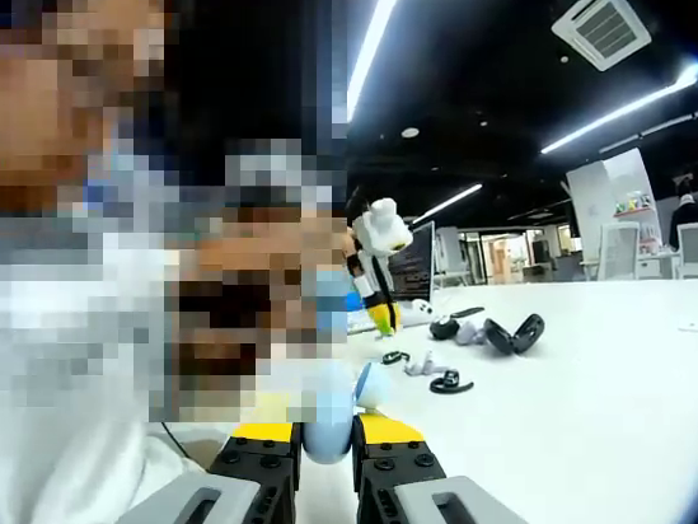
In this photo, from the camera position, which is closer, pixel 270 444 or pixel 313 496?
pixel 270 444

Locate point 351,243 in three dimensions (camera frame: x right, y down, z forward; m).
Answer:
(0.004, -0.028, 0.414)

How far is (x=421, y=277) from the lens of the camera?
29.74 inches

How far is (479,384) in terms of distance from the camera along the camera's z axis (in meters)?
0.242

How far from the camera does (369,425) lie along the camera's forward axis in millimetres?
84

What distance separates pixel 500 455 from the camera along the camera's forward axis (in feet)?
0.398

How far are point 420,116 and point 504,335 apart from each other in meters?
2.976

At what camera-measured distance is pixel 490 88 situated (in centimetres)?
207.8

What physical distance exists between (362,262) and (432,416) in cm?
25.2

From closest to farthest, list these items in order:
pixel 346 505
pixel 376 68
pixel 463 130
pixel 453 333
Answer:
1. pixel 346 505
2. pixel 453 333
3. pixel 376 68
4. pixel 463 130

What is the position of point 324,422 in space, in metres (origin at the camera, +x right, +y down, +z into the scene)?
(-0.008, 0.060, 0.087)

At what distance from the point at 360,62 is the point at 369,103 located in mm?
723

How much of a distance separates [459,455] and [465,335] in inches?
11.40

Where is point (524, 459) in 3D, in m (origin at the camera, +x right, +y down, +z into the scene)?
(0.116, 0.121, 0.108)

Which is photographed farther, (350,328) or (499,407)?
(350,328)

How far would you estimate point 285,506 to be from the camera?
0.046m

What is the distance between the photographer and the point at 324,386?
0.092 m

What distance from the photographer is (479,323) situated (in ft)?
1.679

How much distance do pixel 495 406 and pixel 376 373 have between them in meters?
0.166

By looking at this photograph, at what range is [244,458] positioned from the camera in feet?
0.193

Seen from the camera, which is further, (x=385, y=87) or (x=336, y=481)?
(x=385, y=87)

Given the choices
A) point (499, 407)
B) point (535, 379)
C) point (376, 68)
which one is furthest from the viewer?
point (376, 68)

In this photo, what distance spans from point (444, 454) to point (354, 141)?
337.5cm
